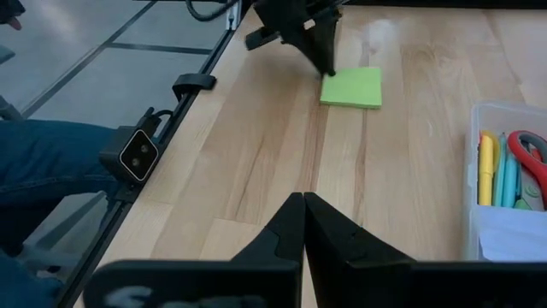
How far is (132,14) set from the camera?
248.7 cm

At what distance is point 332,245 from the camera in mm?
66

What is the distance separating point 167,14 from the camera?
241.8 cm

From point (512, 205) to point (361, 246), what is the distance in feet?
0.883

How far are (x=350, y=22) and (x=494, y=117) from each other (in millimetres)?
286

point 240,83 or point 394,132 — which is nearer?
point 394,132

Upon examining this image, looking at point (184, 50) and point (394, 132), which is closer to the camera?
point (394, 132)

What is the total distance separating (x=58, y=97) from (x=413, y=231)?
88.04 inches

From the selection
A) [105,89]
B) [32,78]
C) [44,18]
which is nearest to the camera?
[105,89]

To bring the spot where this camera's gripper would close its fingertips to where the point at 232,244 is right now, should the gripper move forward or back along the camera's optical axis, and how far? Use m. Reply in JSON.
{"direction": "forward", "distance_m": 0.149}

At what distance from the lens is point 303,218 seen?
80 mm

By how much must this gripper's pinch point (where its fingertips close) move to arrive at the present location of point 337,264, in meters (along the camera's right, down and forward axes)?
(0.004, 0.007, -0.046)

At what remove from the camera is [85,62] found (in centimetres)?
204.9

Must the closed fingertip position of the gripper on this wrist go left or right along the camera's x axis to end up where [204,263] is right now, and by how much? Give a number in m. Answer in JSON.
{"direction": "left", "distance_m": 0.019}

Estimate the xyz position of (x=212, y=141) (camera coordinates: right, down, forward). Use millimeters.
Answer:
(-76, -16, 339)

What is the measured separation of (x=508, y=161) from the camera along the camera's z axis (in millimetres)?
273

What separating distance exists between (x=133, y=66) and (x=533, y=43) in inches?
83.88

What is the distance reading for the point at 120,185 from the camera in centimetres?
30.0

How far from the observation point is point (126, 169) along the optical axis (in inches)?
10.85

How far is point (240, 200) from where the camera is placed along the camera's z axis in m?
0.286

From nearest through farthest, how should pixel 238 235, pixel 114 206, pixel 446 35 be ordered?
pixel 238 235
pixel 114 206
pixel 446 35

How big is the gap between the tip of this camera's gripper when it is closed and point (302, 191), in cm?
17.9

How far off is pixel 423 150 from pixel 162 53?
2117 mm

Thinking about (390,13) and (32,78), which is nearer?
(390,13)

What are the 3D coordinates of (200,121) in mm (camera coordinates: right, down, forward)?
(-97, -44, 363)

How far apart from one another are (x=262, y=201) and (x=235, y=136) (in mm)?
98

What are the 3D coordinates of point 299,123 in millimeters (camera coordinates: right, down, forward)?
(31, -39, 346)
